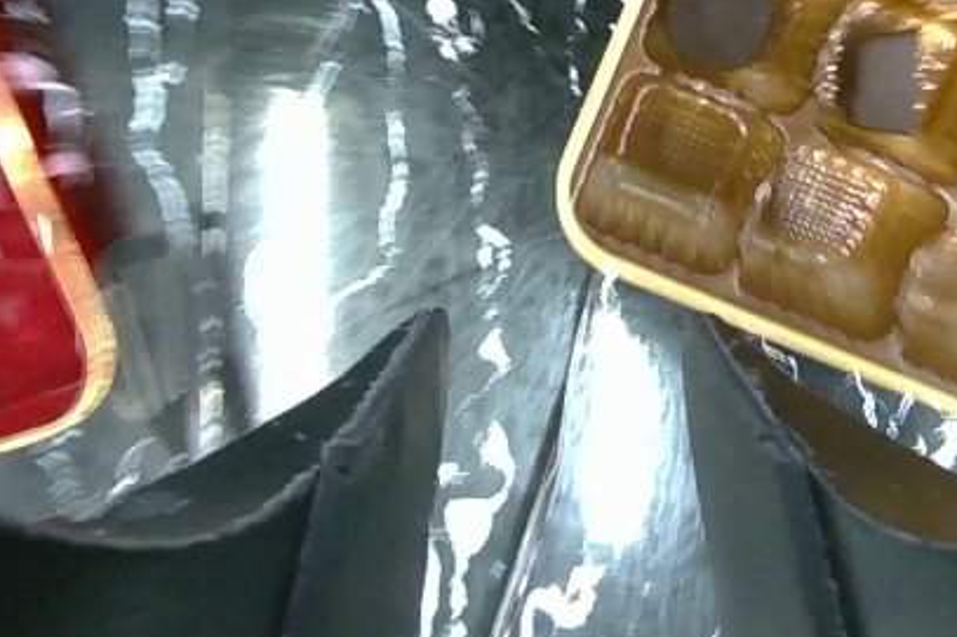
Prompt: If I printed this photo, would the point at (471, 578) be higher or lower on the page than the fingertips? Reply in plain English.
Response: The point at (471, 578) is lower in the photo.

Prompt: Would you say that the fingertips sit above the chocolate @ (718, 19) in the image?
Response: No.

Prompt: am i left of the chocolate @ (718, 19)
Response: yes

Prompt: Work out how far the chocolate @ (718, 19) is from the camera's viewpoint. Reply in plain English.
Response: Approximately 0.244 meters.

